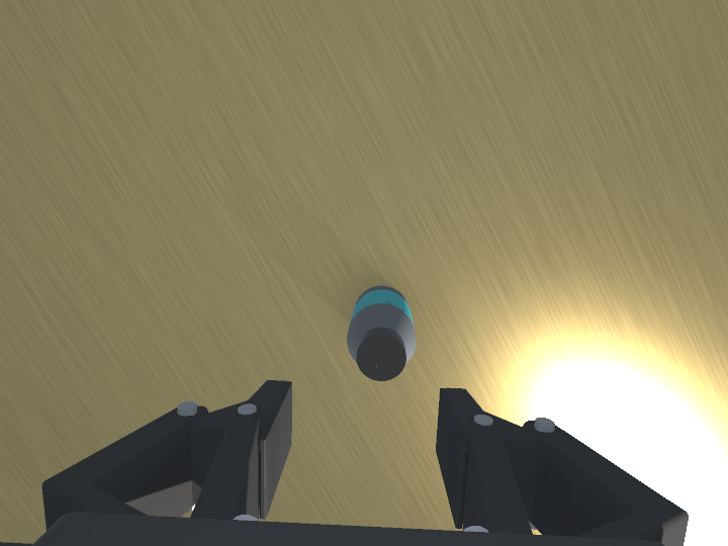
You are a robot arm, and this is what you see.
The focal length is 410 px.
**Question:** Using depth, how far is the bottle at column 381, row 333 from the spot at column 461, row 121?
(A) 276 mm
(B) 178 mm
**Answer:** B

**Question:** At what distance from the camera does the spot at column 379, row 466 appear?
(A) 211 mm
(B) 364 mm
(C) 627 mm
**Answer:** B

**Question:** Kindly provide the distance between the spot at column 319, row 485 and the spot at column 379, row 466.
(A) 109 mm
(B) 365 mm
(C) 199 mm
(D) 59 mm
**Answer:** D

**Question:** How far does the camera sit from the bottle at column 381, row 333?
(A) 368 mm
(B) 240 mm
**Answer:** B

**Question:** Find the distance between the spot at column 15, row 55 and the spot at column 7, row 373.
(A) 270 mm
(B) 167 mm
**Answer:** A

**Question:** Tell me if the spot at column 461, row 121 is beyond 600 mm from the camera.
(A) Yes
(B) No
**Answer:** B

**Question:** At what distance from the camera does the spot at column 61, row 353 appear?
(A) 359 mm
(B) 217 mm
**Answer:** A

